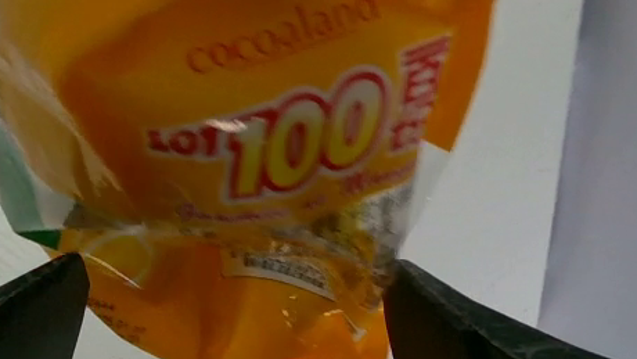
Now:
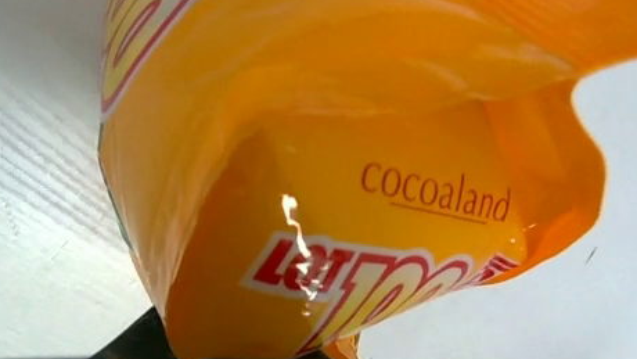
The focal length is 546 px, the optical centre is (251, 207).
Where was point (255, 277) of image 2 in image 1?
moved
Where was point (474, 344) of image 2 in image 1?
hidden
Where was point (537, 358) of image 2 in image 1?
out of view
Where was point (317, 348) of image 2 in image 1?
on the gripper
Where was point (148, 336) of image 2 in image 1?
on the gripper
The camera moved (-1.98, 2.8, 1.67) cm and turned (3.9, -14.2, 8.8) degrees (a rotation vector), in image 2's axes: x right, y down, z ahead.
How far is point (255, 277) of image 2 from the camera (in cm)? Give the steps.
Same point in image 1: it moved, so can't triangulate
Estimated depth ~ 7.4 cm
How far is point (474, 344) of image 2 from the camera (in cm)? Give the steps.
Same point in image 1: hidden, so can't triangulate
Estimated depth ~ 34.8 cm
